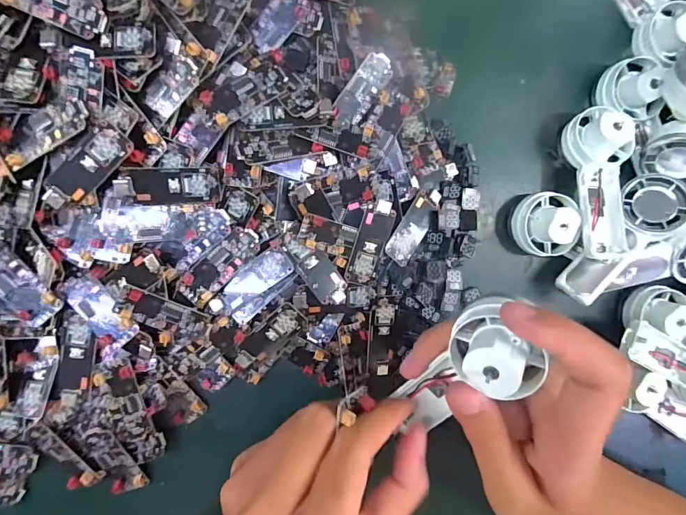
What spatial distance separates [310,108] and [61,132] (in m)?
0.122

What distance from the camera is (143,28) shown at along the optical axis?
0.699 feet

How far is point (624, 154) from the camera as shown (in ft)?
0.839

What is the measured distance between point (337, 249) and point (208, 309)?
3.20 inches

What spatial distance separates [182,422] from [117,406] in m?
0.039

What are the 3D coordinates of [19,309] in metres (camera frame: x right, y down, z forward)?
(-0.169, 0.027, 0.231)

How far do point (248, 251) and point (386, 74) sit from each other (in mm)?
131

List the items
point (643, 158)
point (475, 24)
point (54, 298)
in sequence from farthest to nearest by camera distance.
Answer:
point (475, 24)
point (643, 158)
point (54, 298)

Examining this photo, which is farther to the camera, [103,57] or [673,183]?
[673,183]

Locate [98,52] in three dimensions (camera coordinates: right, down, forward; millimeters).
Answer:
(-117, -98, 209)

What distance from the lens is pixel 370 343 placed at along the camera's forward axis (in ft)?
0.888

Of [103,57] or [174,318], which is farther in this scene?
[174,318]

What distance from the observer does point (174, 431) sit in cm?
26.6

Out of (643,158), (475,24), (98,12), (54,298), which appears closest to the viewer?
(98,12)

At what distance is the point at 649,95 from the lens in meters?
0.250

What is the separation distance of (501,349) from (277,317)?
0.442ft

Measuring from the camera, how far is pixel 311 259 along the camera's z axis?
250 millimetres

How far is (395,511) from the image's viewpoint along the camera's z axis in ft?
0.626

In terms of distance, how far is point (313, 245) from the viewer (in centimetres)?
24.7

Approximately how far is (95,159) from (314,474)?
0.593 feet

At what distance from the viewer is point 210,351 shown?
0.256 meters

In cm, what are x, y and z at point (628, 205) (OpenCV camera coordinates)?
(17.9, -3.3, 26.0)

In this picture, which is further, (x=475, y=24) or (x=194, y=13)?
(x=475, y=24)
